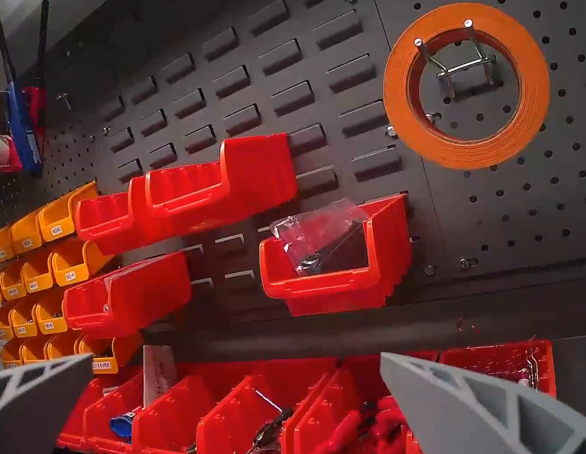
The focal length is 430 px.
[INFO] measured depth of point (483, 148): 309 millimeters
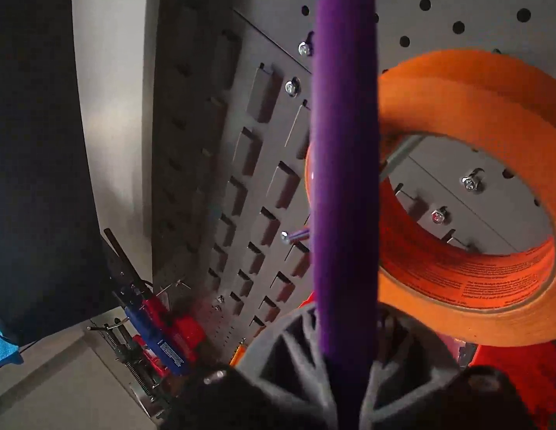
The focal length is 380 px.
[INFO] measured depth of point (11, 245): 723 millimeters
